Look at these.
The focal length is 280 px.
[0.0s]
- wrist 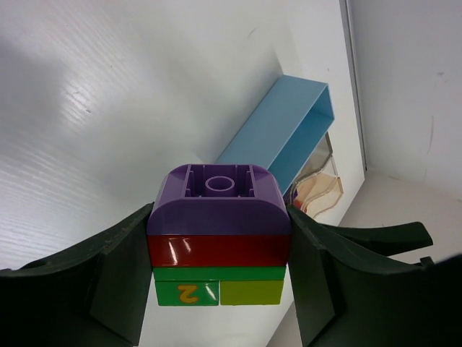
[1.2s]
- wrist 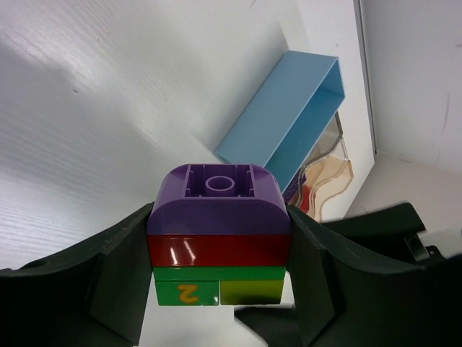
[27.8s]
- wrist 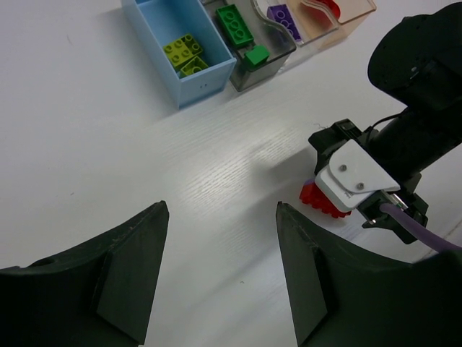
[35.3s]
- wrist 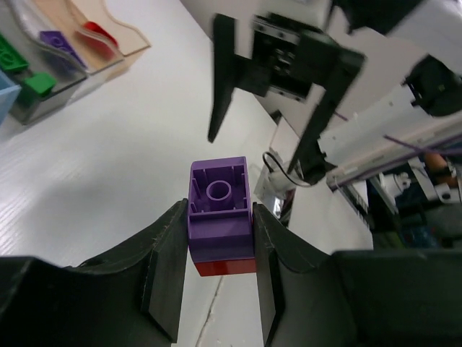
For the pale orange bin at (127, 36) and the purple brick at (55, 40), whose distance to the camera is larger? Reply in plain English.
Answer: In this photo, of the pale orange bin at (127, 36) and the purple brick at (55, 40), the more distant one is the pale orange bin.
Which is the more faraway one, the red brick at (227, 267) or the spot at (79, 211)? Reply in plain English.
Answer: Of the red brick at (227, 267) and the spot at (79, 211), the more remote from the camera is the spot at (79, 211).
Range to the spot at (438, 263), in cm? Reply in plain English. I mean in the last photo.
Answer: The distance from the camera to the spot at (438, 263) is 3.3 centimetres.
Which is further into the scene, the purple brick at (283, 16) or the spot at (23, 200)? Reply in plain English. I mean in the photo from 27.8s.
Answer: Seen from the camera, of the purple brick at (283, 16) and the spot at (23, 200) the further one is the purple brick at (283, 16).
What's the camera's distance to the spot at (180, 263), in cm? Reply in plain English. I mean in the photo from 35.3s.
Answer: Measured from the camera, the spot at (180, 263) is 11.8 centimetres away.
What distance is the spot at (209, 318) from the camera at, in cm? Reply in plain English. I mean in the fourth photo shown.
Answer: Judging by eye, the spot at (209, 318) is 41.4 centimetres from the camera.
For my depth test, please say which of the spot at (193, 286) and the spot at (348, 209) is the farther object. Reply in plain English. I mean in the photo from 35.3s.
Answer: In terms of distance to the camera, between the spot at (193, 286) and the spot at (348, 209) the larger belongs to the spot at (348, 209).
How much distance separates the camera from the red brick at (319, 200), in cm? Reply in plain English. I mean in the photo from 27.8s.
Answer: Seen from the camera, the red brick at (319, 200) lies at a depth of 38.3 centimetres.
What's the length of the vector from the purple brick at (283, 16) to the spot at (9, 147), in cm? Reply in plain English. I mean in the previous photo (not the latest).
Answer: The 3D distance between the purple brick at (283, 16) and the spot at (9, 147) comes to 40.8 centimetres.
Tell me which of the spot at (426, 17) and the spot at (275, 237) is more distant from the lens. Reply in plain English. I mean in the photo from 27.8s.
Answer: For the spot at (426, 17) versus the spot at (275, 237), the deeper object is the spot at (275, 237).
